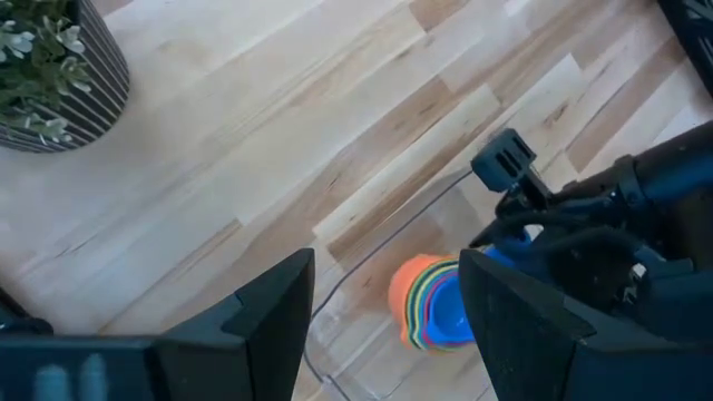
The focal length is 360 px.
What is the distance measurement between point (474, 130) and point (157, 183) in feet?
1.14

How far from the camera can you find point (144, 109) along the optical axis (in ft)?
1.07

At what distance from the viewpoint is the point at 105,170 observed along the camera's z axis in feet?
1.03

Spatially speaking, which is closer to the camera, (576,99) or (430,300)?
(430,300)

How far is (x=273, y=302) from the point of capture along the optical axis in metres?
0.07

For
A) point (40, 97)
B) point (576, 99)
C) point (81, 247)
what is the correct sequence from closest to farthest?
point (40, 97)
point (81, 247)
point (576, 99)

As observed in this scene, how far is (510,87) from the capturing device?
0.46 metres

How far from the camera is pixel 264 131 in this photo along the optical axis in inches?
14.09

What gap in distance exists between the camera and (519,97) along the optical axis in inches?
18.04

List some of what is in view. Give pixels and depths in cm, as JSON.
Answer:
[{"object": "wood bench", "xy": [279, 133], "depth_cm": 36.2}]

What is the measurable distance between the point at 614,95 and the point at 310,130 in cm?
44.7

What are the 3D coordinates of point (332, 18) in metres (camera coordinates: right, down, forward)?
(-0.028, -0.198, 0.385)

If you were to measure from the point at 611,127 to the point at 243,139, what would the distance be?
1.631 feet

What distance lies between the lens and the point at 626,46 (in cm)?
52.5

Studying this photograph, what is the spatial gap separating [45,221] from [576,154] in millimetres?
593

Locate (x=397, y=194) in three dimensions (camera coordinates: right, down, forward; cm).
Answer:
(4.2, -1.0, 39.9)

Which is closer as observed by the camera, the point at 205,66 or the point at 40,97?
the point at 40,97

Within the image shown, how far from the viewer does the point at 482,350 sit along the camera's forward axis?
0.301 feet
